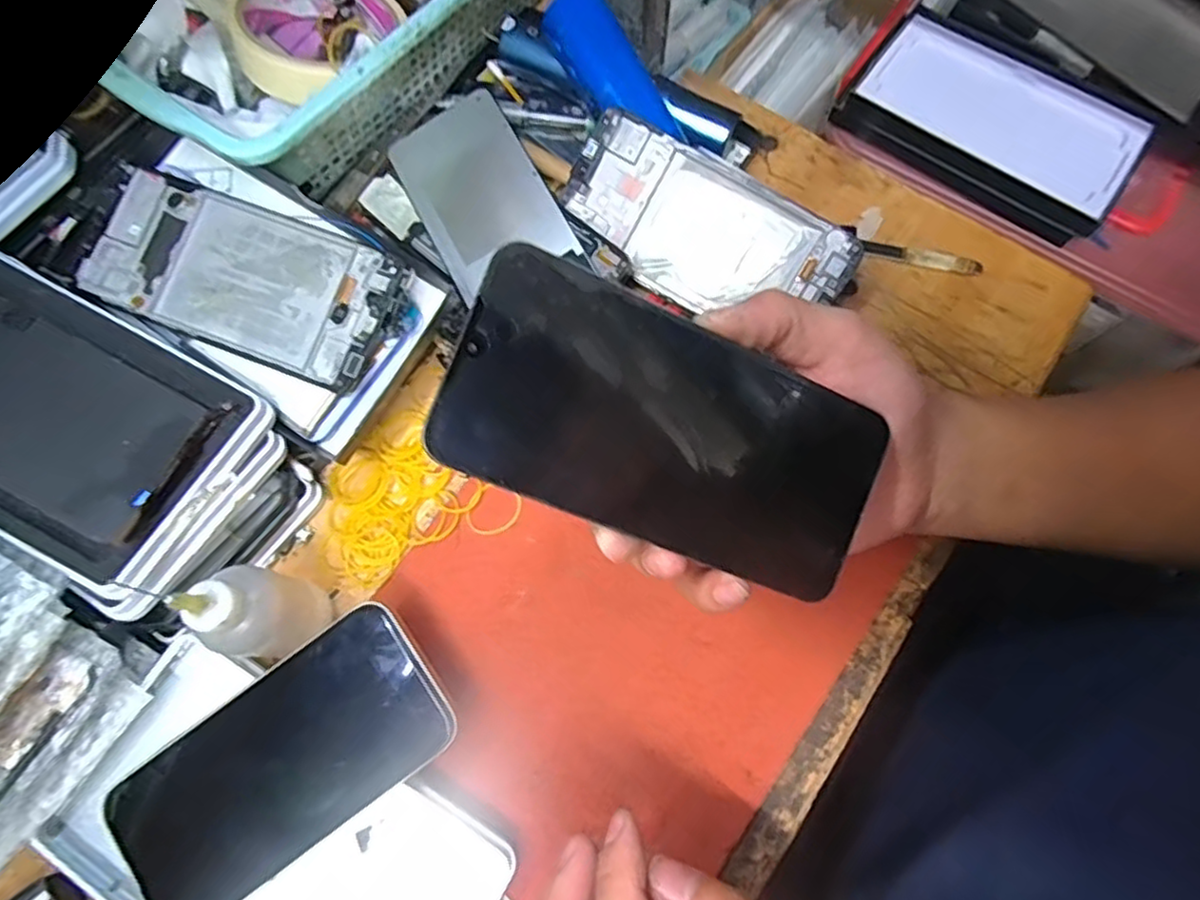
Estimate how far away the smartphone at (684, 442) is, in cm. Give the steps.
Edge pixels: (458, 342), (863, 506)
Real size parallel to the image plane ~ 14.9 cm
Size in the image = sqrt((863 - 458)**2 + (506 - 342)**2) = 437 px
Focal length ~ 660 px
Distance = focal length * real size / size in the image = 660 * 14.9 / 437 = 22.5 cm
